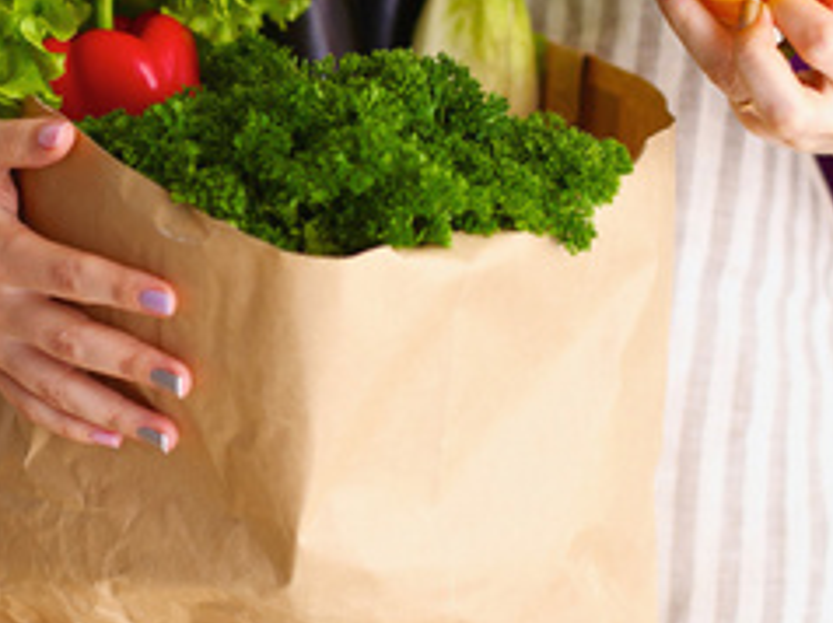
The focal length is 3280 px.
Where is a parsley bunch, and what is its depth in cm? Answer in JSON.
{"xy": [362, 155], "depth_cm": 126.9}
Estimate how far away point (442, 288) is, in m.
1.271
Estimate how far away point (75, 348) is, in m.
1.327
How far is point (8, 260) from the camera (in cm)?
134.6
